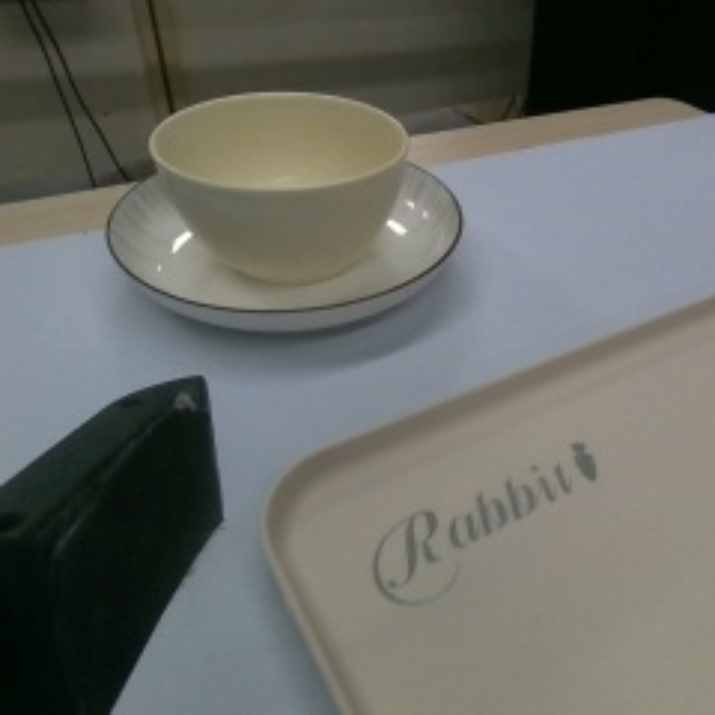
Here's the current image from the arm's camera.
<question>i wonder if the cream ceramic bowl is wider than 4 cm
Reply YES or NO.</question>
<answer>YES</answer>
